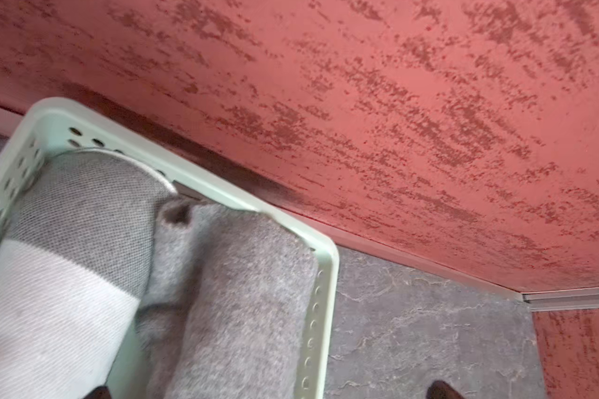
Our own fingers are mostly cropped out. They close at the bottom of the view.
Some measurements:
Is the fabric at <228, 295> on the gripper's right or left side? Left
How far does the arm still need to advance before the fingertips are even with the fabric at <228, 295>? About 0.107 m
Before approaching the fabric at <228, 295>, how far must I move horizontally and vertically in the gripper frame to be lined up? 0.028 m to the left, 0.051 m down
